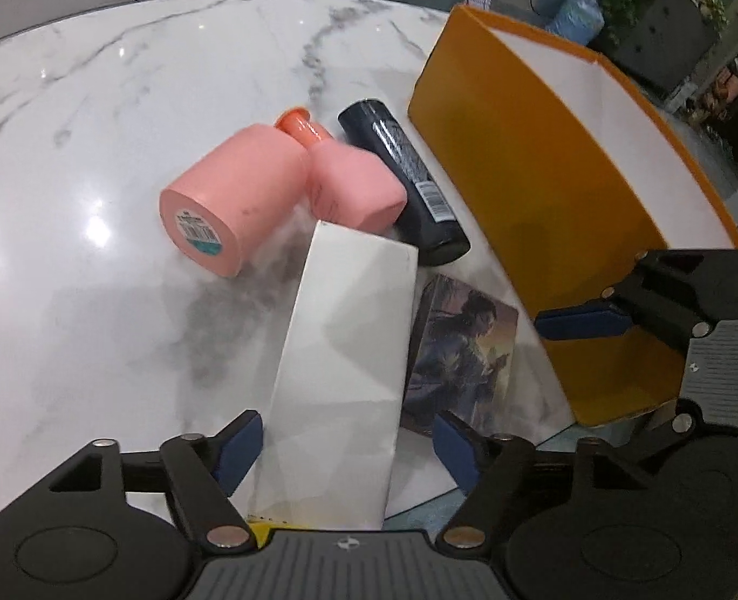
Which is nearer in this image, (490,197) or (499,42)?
(499,42)

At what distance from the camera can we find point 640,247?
0.581 ft

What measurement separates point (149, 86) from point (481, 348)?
0.326 metres

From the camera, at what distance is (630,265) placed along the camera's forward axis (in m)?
0.186

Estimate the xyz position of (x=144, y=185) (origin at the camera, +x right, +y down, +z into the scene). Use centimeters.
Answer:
(-14.4, -7.7, 22.5)

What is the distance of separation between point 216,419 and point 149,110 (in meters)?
0.241

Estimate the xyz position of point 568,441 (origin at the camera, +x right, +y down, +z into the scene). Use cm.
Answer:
(13.2, 9.0, 23.0)

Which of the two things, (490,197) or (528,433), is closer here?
(528,433)

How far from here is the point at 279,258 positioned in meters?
0.229

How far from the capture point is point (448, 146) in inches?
11.56

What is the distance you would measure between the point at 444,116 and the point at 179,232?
0.212 meters

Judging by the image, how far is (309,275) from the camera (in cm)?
18.5

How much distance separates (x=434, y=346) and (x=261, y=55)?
31.4 centimetres

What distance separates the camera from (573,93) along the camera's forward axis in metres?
0.371

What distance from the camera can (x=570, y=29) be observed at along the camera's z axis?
188.7 cm

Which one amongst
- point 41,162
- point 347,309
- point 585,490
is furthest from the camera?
point 41,162

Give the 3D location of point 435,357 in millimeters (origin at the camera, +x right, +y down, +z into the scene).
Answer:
(34, 29, 201)

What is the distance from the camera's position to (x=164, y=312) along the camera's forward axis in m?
0.194

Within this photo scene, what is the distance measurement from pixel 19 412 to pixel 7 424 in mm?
11

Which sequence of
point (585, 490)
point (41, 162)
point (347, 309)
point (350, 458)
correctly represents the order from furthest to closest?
point (41, 162), point (347, 309), point (350, 458), point (585, 490)

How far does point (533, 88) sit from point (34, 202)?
0.329 metres

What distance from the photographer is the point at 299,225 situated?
24.3 cm

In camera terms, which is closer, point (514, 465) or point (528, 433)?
point (514, 465)
